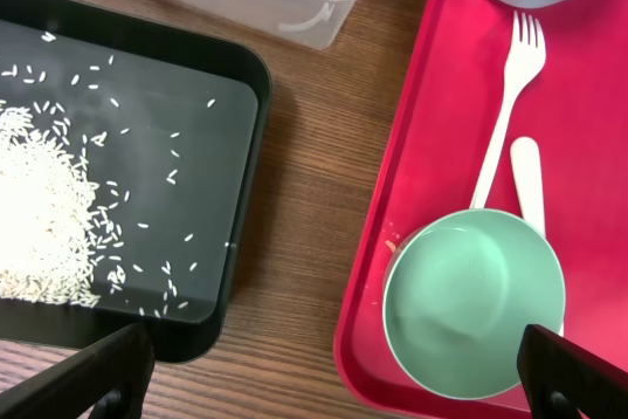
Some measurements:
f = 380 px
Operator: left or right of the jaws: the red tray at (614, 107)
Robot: right
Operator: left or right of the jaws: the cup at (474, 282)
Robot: right
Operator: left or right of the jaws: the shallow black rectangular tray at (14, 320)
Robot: left
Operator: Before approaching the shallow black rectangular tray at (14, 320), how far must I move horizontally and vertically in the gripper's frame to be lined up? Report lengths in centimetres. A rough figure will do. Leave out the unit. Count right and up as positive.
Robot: [-19, -8]
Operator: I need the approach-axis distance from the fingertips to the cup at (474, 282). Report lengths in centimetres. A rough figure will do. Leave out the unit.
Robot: 15
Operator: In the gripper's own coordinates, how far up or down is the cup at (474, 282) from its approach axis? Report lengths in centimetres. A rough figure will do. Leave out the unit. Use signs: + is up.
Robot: -10
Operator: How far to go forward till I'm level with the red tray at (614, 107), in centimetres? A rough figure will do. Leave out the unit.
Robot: 23
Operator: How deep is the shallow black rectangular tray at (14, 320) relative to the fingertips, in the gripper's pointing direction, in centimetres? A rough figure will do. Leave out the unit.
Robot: 10
